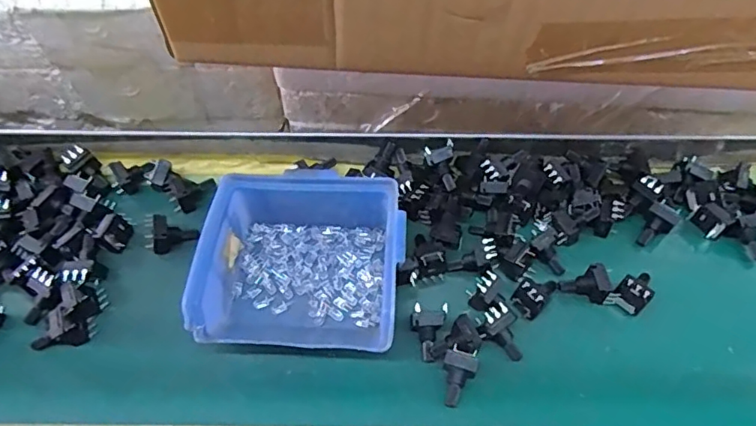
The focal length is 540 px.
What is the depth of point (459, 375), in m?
0.267
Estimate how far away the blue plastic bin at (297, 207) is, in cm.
29.6
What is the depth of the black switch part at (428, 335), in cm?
29.1
